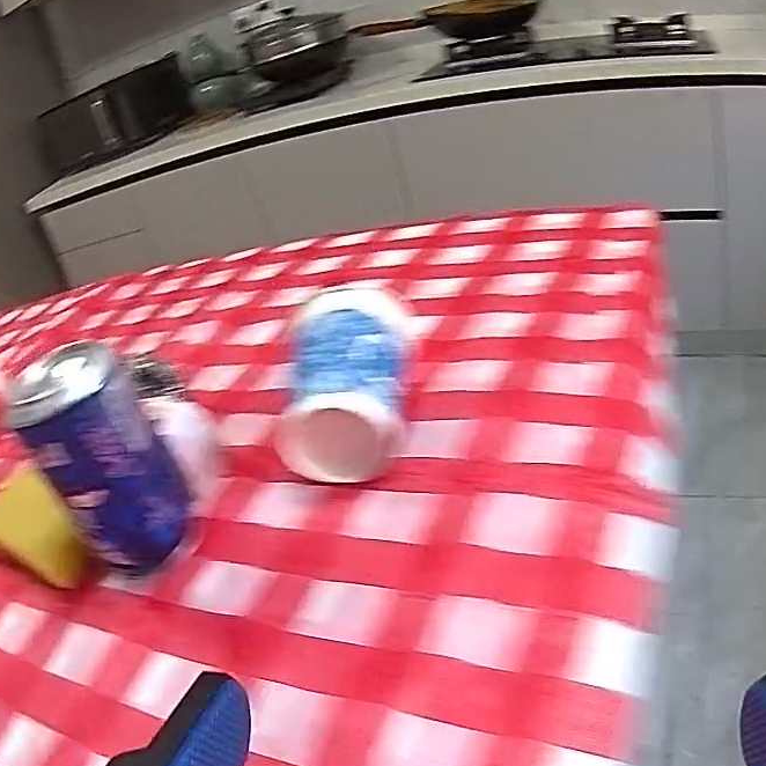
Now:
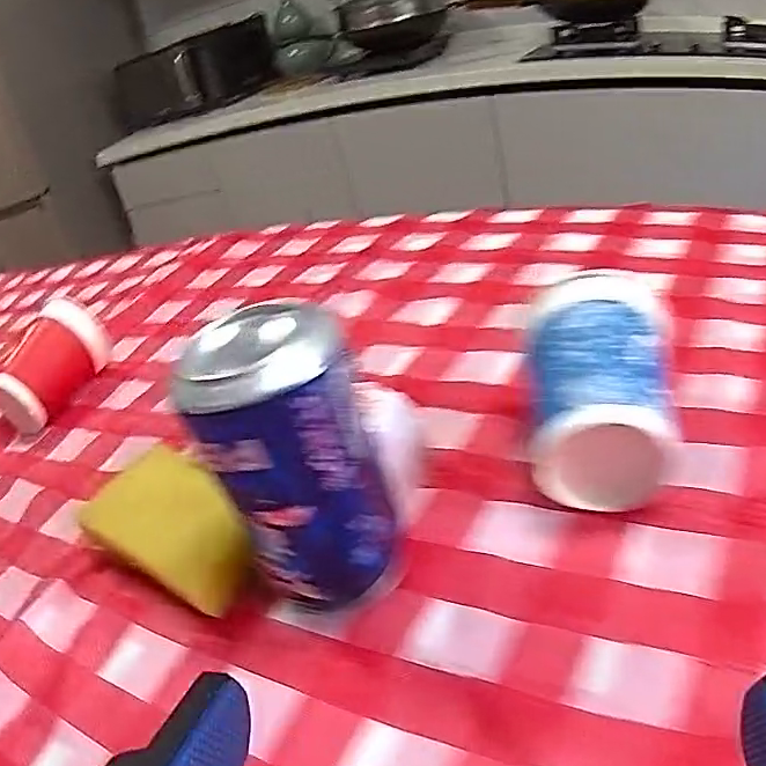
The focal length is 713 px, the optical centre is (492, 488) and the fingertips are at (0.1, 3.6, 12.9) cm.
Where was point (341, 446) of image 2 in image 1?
[120, 444]
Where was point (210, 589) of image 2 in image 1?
[61, 567]
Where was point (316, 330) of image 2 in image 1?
[99, 356]
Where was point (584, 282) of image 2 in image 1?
[330, 297]
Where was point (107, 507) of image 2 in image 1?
out of view
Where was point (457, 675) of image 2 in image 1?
[220, 614]
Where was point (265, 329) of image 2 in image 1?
[71, 359]
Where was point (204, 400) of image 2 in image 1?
[25, 417]
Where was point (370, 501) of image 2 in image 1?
[152, 485]
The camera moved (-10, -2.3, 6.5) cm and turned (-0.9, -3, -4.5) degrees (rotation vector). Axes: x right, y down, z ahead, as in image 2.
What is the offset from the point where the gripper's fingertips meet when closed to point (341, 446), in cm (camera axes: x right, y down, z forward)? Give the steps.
Same point in image 1: (120, 444)
Lens distortion: too large to triangulate
Depth ≈ 23.5 cm
Right of the camera = (x − centre x) × depth ÷ focal length = (341 − 492) × 23.5 ÷ 713 = -5.0 cm
Down from the camera = (y − centre y) × depth ÷ focal length = (446 − 488) × 23.5 ÷ 713 = -1.4 cm
Offset = (right, down, depth) − fingertips = (-5.0, -1.4, 23.5) − (0.1, 3.6, 12.9) = (-5.1, -5.0, 10.6) cm
Between the fingers? no
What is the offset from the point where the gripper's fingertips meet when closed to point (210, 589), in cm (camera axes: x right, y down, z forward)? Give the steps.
Same point in image 1: (61, 567)
Lens distortion: too large to triangulate
Depth ≈ 27.9 cm
Right of the camera ≈ -11.8 cm
Down from the camera ≈ 4.2 cm
Offset = (right, down, depth) − fingertips = (-11.8, 4.2, 27.9) − (0.1, 3.6, 12.9) = (-11.9, 0.6, 15.0) cm
Between the fingers? no
